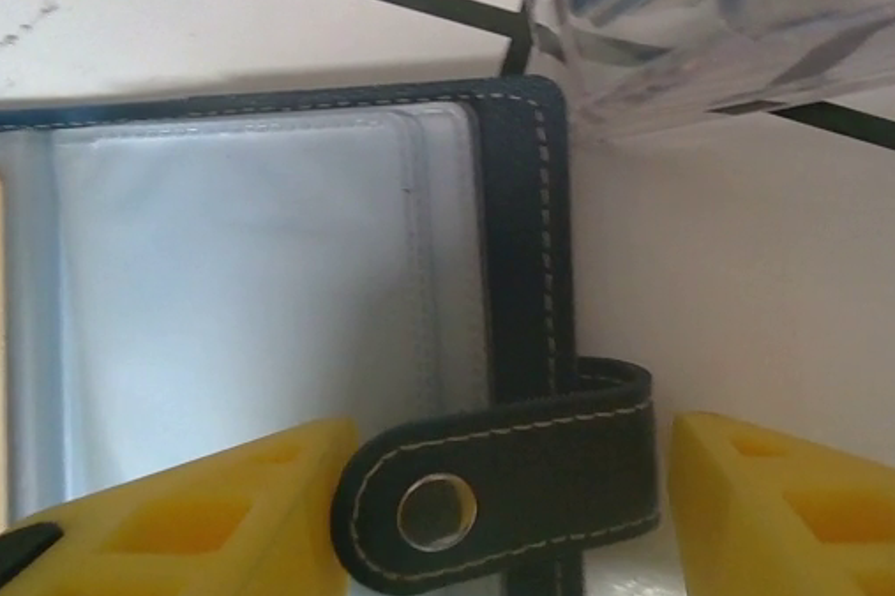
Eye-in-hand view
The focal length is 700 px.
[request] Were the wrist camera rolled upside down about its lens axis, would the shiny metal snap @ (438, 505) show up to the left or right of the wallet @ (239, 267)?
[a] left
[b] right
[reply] a
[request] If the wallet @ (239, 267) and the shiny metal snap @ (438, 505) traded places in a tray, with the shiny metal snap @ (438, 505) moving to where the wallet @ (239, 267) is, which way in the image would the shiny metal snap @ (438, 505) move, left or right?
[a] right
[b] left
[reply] b
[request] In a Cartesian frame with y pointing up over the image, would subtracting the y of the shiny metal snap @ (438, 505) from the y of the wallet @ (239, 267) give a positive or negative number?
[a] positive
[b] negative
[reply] a
